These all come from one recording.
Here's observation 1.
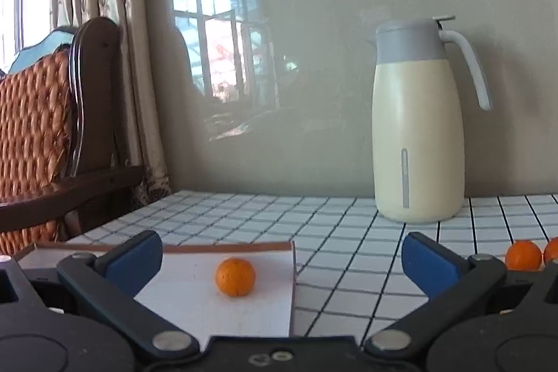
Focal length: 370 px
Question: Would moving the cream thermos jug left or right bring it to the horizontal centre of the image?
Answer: left

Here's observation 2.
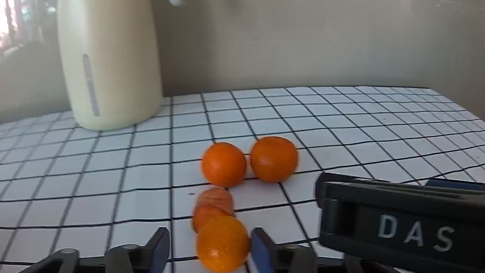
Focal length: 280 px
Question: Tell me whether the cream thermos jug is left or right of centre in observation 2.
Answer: left

